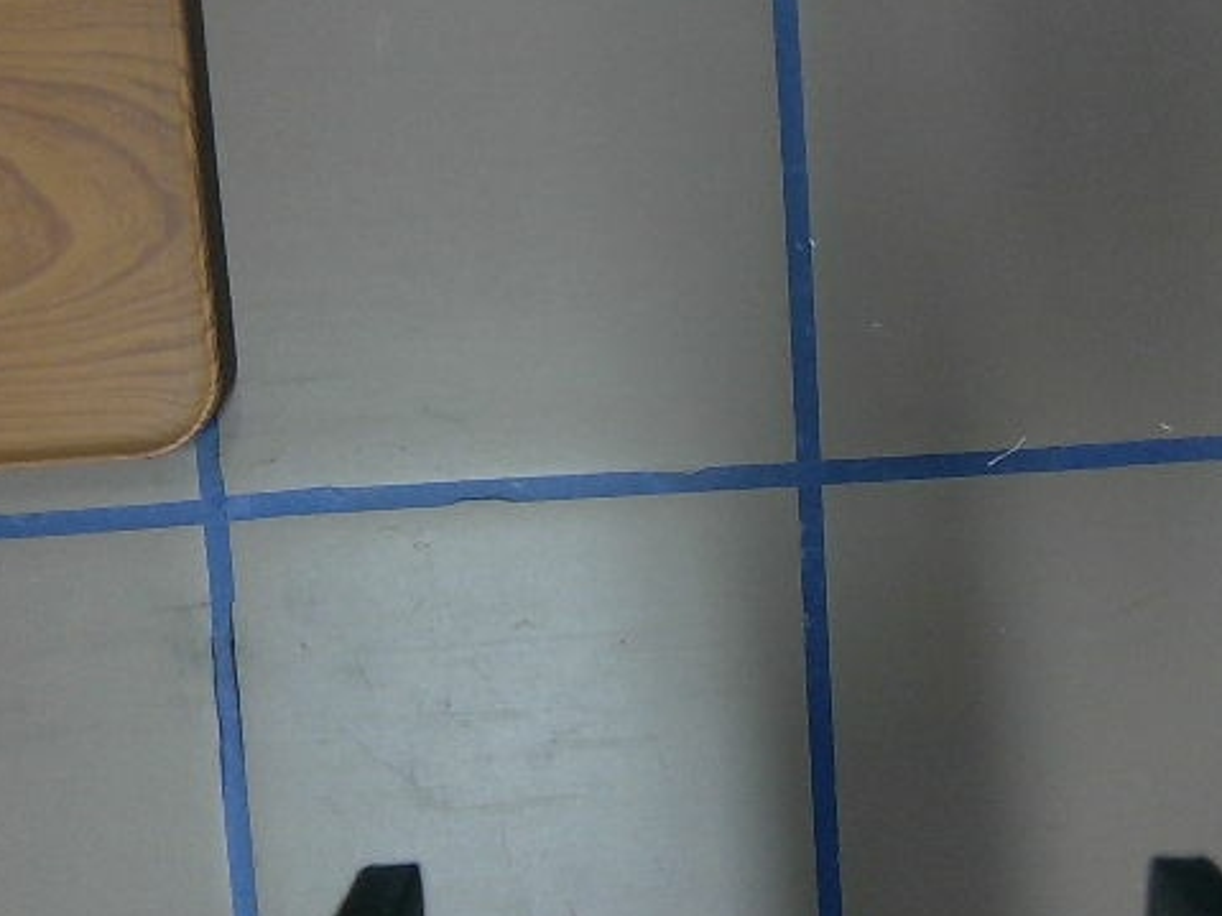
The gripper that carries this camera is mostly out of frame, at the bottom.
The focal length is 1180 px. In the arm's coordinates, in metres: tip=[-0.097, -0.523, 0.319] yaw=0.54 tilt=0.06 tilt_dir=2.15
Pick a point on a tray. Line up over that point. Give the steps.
Tray: at (42, 317)
Going straight down, the gripper lands at: (719, 564)
Offset right in the image ≈ -0.270 m
Offset up in the image ≈ 0.104 m
Image right, in the arm's axes = (cos(yaw), sin(yaw)) = (cos(0.54), sin(0.54)) = (0.858, 0.514)
Image up, in the arm's axes = (-sin(yaw), cos(yaw)) = (-0.514, 0.858)
Move = offset right · image right + offset up · image up = -0.270 · (0.858, 0.514) + 0.104 · (-0.514, 0.858) = (-0.285, -0.050) m
New position = tip + move = (-0.097, -0.523) + (-0.285, -0.050) = (-0.382, -0.573) m
Distance to move = √((-0.285)² + (-0.050)²) = 0.289 m
Lined up already (within 0.02 m)? 0.289 ≥ 0.02, so no
